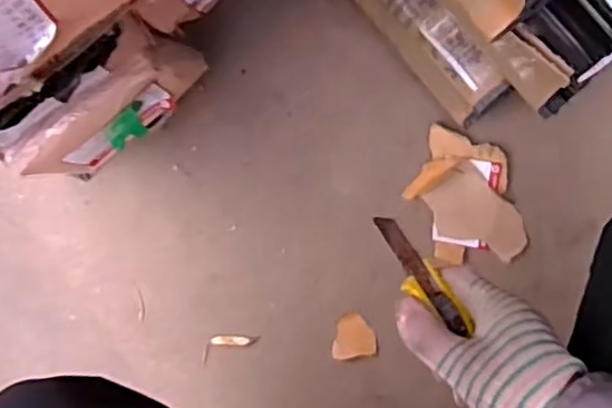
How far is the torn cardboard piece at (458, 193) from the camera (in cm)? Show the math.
Edges: (446, 127), (446, 264)
Actual size ~ 14.9 cm
Size in pixels = 264 - 127 = 137 px
Focal length ~ 720 px
Depth = focal length * actual size / size in pixels = 720 * 14.9 / 137 = 78.3 cm
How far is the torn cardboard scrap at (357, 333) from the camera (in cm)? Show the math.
Edges: (353, 312), (353, 359)
Actual size ~ 5.3 cm
Size in pixels = 359 - 312 = 47 px
Depth = focal length * actual size / size in pixels = 720 * 5.3 / 47 = 81.2 cm
